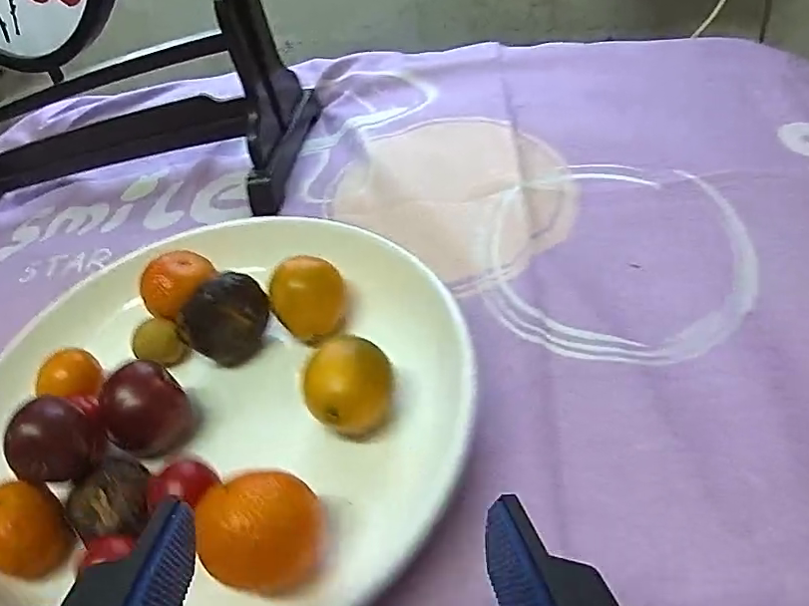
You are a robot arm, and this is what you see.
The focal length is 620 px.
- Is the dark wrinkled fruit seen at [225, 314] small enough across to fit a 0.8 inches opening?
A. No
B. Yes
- A
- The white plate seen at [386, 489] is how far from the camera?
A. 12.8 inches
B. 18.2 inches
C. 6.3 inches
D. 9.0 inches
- D
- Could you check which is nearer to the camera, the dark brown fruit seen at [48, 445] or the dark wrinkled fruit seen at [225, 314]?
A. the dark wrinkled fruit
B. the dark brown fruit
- B
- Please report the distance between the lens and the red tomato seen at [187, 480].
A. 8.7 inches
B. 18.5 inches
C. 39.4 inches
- A
